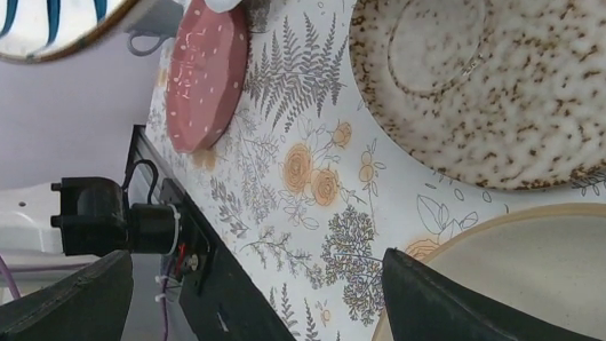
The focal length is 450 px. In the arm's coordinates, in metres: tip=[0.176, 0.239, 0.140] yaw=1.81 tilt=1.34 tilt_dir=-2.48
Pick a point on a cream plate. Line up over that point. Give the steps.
Cream plate: pixel (487, 31)
Where the gripper would land: (487, 271)
Offset right in the picture ~ 0.018 m
Offset up in the picture ~ 0.114 m
Picture right, in the arm's axes = (cos(yaw), sin(yaw)) = (cos(1.81), sin(1.81)) = (-0.237, 0.972)
Picture up, in the arm's axes = (-sin(yaw), cos(yaw)) = (-0.972, -0.237)
Move = offset right * picture right + offset up * picture up = 0.018 * (-0.237, 0.972) + 0.114 * (-0.972, -0.237) = (-0.115, -0.010) m
Goal = tip + move = (0.176, 0.239) + (-0.115, -0.010) = (0.061, 0.229) m
Length of the move = sqrt((-0.115)**2 + (-0.010)**2) = 0.115 m
Lined up before the move (within 0.02 m)? 0.115 >= 0.02, so no
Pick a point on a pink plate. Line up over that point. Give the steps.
Pink plate: pixel (206, 77)
Where the gripper would land: (487, 271)
Offset right in the picture ~ -0.315 m
Offset up in the picture ~ 0.240 m
Picture right, in the arm's axes = (cos(yaw), sin(yaw)) = (cos(1.81), sin(1.81)) = (-0.237, 0.972)
Picture up, in the arm's axes = (-sin(yaw), cos(yaw)) = (-0.972, -0.237)
Move = offset right * picture right + offset up * picture up = -0.315 * (-0.237, 0.972) + 0.240 * (-0.972, -0.237) = (-0.159, -0.363) m
Goal = tip + move = (0.176, 0.239) + (-0.159, -0.363) = (0.017, -0.124) m
Length of the move = sqrt((-0.159)**2 + (-0.363)**2) = 0.396 m
Lined up before the move (within 0.02 m)? 0.396 >= 0.02, so no
